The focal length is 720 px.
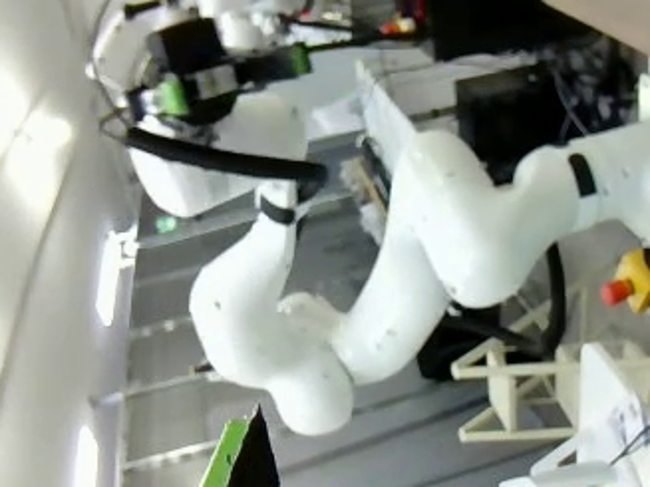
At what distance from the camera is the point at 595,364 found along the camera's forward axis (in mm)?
1138

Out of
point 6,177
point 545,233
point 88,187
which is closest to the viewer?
point 545,233

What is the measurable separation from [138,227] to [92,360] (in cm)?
194.0

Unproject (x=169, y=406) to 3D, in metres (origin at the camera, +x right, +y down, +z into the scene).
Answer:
(-0.865, 0.893, 3.911)

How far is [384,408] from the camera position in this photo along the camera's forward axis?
387.8 cm

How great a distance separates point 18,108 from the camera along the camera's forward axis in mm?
3801

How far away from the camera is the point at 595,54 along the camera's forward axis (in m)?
2.409

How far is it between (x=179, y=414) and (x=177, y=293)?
3.788ft

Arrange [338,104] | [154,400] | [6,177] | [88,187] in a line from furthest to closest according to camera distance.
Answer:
[88,187] → [154,400] → [6,177] → [338,104]

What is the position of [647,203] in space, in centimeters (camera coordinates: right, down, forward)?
(40.1, -5.0, 84.9)

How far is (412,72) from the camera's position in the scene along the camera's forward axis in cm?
292.9

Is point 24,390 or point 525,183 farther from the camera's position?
point 24,390

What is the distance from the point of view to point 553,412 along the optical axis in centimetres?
267.3

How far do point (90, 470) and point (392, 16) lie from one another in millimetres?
2466

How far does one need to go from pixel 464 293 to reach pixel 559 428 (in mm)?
2015

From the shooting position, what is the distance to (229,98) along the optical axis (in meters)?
0.604

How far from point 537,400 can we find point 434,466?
107.1cm

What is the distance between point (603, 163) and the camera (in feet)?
2.715

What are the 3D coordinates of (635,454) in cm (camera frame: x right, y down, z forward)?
(47.1, 32.7, 101.9)

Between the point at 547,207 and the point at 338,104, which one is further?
the point at 338,104

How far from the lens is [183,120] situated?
24.15 inches

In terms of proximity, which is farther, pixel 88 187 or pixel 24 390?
pixel 88 187

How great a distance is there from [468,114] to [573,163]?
1930 mm
